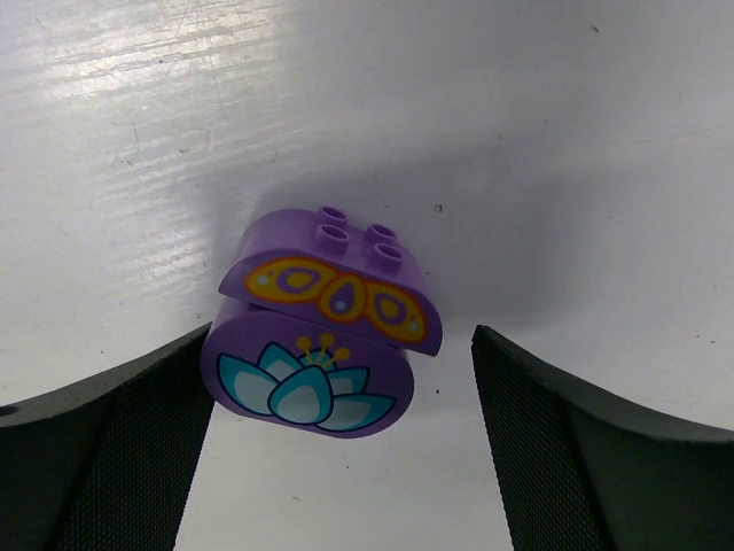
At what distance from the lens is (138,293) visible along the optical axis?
5.82 inches

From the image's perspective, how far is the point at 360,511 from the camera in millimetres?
204

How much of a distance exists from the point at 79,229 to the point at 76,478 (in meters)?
0.09

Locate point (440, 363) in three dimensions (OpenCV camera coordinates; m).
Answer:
(0.028, 0.032, 0.168)

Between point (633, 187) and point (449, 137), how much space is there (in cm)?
6.3

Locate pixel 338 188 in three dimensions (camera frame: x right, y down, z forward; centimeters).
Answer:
(-0.8, -2.7, 13.6)

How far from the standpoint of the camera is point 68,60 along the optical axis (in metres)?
0.12

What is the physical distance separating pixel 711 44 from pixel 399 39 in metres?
0.09

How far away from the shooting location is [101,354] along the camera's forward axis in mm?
158

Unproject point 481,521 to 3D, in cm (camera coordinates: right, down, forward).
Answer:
(5.5, 11.6, 21.3)

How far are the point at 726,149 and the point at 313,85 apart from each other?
12.7 cm

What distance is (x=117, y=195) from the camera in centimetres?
13.3

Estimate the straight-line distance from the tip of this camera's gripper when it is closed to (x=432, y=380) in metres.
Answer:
0.04

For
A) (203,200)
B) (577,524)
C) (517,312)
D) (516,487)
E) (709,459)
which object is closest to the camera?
(709,459)

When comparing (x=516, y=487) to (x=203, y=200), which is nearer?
(x=516, y=487)

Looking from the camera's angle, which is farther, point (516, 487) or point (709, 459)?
point (516, 487)

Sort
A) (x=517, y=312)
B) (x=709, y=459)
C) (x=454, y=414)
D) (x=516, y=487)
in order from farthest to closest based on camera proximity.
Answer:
(x=454, y=414)
(x=517, y=312)
(x=516, y=487)
(x=709, y=459)

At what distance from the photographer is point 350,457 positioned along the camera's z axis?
0.616ft

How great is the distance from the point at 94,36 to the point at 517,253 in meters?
0.14

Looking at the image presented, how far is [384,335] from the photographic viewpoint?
11.2 cm

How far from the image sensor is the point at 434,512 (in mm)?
208

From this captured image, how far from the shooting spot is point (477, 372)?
5.69 inches

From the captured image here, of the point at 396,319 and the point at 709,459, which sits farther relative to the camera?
the point at 396,319

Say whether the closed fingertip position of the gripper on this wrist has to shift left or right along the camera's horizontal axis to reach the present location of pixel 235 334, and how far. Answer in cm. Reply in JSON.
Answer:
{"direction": "left", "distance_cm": 2.6}

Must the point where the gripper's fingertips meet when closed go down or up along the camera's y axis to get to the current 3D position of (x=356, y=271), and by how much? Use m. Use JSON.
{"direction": "up", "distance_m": 0.019}

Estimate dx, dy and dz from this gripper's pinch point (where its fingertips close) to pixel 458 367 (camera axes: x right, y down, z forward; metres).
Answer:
(0.041, 0.016, 0.020)

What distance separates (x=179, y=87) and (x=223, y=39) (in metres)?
0.02
